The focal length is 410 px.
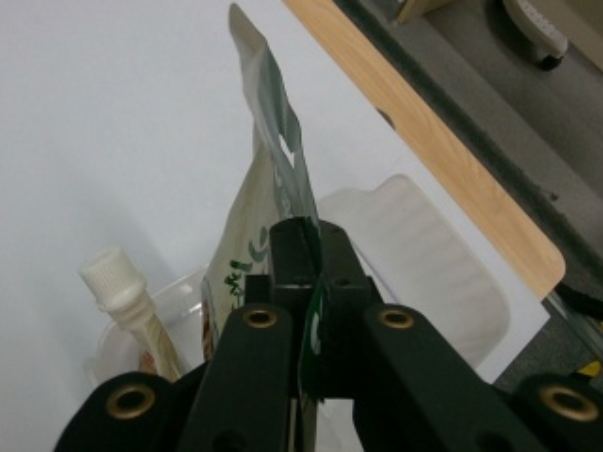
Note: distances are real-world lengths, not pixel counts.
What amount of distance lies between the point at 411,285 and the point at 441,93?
126.0 centimetres

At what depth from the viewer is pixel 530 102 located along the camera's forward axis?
60.64 inches

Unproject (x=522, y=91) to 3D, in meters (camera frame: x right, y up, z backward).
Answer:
(0.803, 0.492, -1.554)

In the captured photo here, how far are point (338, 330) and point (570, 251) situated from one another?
1464 mm

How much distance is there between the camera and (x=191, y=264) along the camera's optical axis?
0.31 meters

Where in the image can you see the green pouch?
[270,177]

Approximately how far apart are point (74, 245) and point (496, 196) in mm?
424

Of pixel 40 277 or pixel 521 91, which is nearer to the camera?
pixel 40 277

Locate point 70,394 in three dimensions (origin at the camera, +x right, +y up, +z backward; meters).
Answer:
(-0.150, -0.110, -0.252)

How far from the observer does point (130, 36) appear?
384mm

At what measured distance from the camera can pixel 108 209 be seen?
309 mm

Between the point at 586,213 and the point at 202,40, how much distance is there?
1.42 m

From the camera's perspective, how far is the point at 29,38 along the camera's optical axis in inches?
13.71

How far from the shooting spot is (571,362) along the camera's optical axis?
1159 millimetres

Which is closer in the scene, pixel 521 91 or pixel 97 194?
pixel 97 194

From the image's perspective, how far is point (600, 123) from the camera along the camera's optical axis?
1.60 metres

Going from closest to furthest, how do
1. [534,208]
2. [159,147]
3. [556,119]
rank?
[159,147] → [534,208] → [556,119]

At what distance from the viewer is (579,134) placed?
60.67 inches
